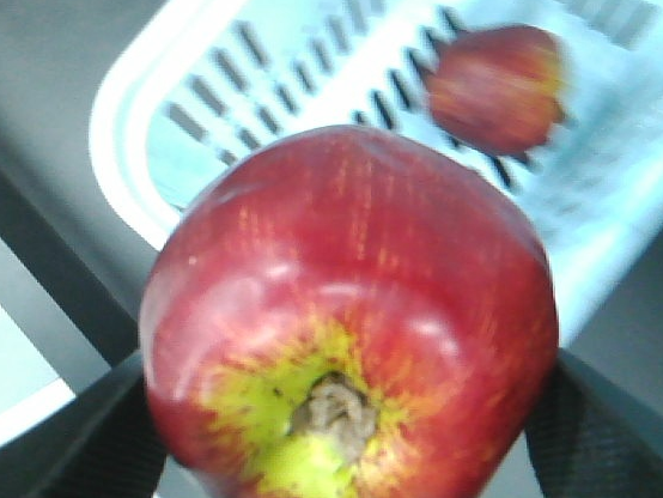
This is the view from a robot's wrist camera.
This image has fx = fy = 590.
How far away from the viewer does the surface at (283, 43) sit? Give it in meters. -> 0.294 m
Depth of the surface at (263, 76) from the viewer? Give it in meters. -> 0.300 m
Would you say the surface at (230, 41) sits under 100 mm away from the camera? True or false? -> False
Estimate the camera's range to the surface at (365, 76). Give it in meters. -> 0.365 m
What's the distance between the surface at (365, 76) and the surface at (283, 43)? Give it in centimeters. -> 8.4 cm
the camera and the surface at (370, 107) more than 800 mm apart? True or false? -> False
